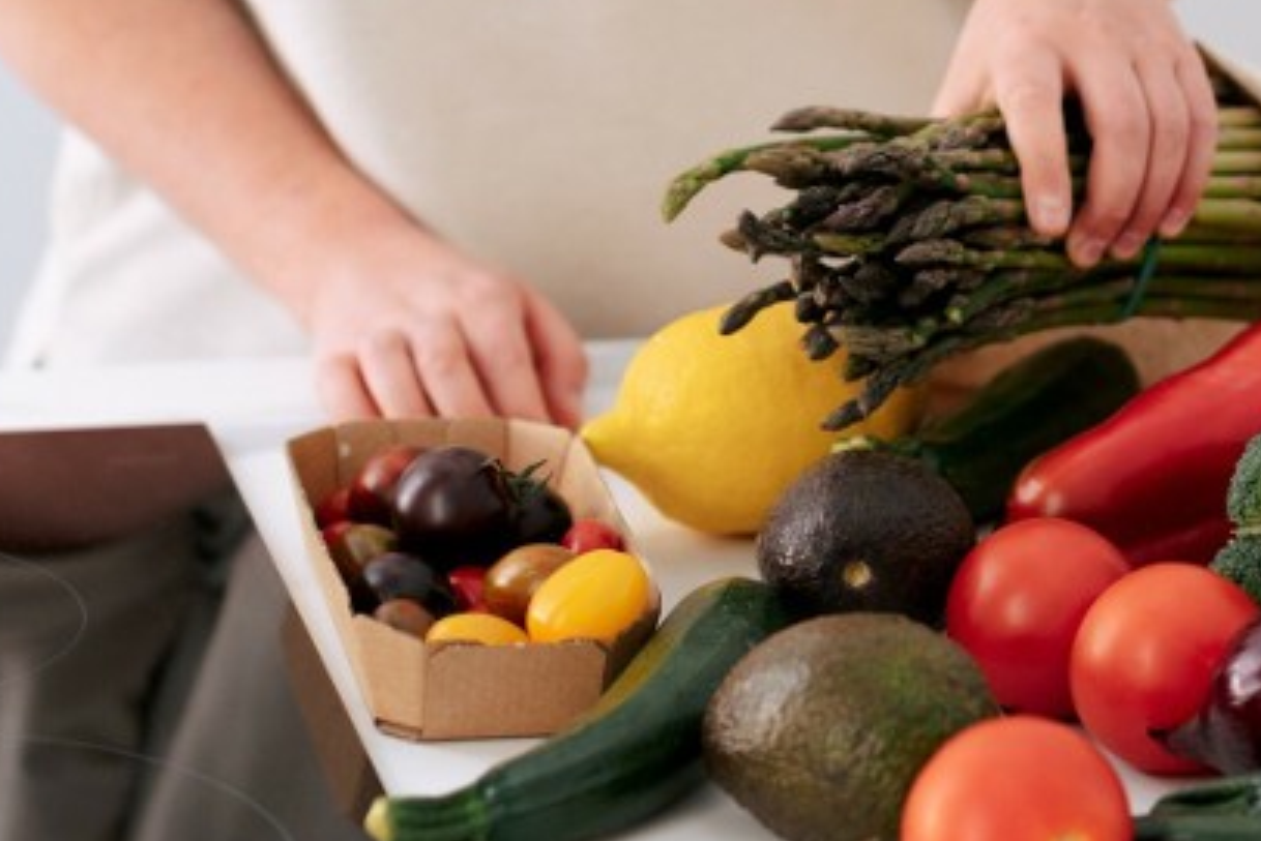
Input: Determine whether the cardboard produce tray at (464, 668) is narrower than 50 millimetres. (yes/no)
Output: No
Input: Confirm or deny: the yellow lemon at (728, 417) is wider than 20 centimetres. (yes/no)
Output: No
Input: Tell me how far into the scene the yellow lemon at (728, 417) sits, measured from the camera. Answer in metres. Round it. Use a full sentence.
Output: The camera sees the yellow lemon at (728, 417) at a depth of 1.38 metres.
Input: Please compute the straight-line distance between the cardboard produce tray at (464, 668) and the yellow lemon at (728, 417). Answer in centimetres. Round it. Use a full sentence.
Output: The distance from the cardboard produce tray at (464, 668) to the yellow lemon at (728, 417) is 17 centimetres.
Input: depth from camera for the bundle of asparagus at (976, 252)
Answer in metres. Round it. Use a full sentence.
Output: The distance from the camera to the bundle of asparagus at (976, 252) is 1.37 metres.
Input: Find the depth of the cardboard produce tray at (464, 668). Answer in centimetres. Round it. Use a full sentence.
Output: The cardboard produce tray at (464, 668) appears at a camera distance of 123 centimetres.
